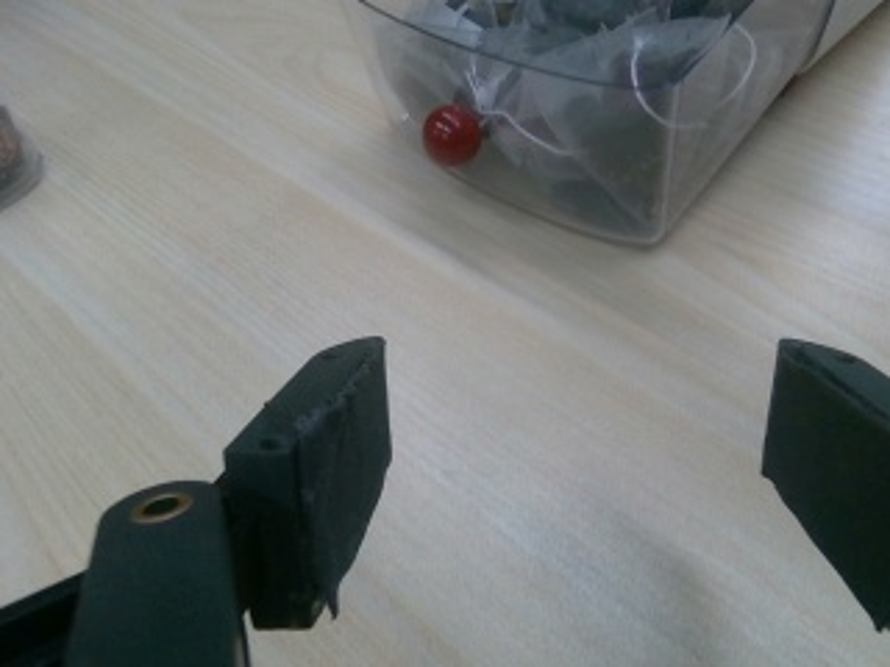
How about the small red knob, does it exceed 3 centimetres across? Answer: no
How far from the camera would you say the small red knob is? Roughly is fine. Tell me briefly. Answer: Roughly 17 centimetres.
